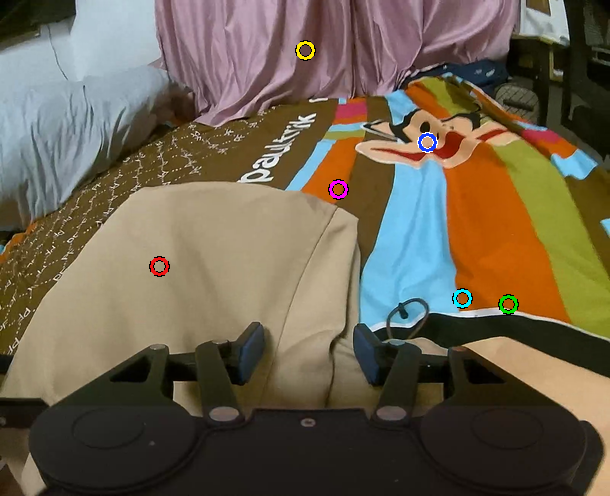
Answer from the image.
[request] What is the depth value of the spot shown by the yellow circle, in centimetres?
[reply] about 86.1 cm
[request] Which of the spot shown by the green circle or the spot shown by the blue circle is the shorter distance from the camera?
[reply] the spot shown by the green circle
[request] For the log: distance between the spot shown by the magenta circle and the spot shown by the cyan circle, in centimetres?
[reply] about 24.0 cm
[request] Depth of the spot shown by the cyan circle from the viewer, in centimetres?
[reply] about 18.3 cm
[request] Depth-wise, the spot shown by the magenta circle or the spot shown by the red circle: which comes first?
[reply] the spot shown by the red circle
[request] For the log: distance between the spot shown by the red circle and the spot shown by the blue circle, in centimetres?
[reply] about 49.9 cm
